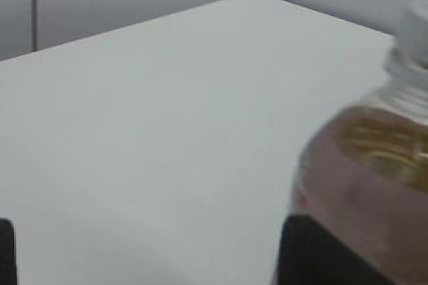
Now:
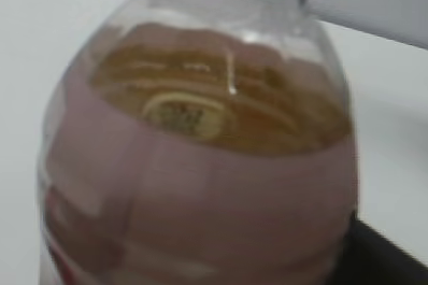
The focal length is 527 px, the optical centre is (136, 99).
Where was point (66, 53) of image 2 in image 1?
[282, 100]
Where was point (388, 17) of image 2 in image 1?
out of view
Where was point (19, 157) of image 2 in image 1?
[241, 184]
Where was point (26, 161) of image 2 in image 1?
[246, 188]
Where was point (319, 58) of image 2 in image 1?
out of view
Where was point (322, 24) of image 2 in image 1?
out of view
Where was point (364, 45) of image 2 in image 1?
out of view
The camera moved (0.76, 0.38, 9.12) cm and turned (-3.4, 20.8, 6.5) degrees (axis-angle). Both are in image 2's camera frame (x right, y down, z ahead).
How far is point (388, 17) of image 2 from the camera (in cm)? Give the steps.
In image 1: out of view, so can't triangulate
Depth by eye: about 61.4 cm
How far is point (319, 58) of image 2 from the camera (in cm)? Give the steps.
In image 1: out of view, so can't triangulate
Depth by eye: about 53.1 cm
